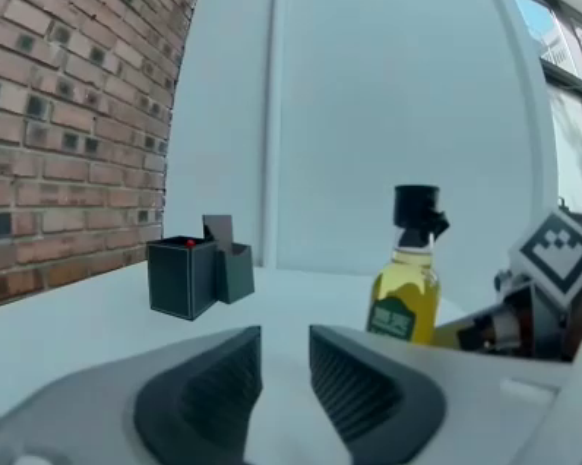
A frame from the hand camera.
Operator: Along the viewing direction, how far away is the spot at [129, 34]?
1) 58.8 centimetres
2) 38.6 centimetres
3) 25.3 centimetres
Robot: 2
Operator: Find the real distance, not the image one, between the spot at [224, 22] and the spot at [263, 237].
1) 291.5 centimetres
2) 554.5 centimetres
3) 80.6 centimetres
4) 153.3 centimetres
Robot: 3
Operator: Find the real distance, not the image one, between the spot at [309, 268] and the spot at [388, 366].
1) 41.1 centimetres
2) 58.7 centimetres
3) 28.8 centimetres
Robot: 2
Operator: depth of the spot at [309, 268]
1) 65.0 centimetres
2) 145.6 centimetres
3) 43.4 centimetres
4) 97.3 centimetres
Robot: 1
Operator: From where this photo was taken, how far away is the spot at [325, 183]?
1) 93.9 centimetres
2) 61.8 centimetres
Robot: 2
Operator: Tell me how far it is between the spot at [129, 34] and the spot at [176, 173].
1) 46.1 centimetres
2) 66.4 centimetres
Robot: 1
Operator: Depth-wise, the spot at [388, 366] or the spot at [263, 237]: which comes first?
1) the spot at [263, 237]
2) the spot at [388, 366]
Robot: 2
